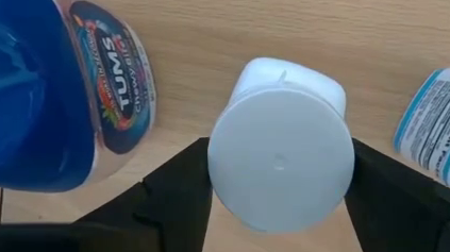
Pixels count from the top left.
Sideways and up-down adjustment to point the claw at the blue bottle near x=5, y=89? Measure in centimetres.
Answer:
left 7.5, up 2.4
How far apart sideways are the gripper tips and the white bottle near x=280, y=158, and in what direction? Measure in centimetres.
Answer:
left 0.2
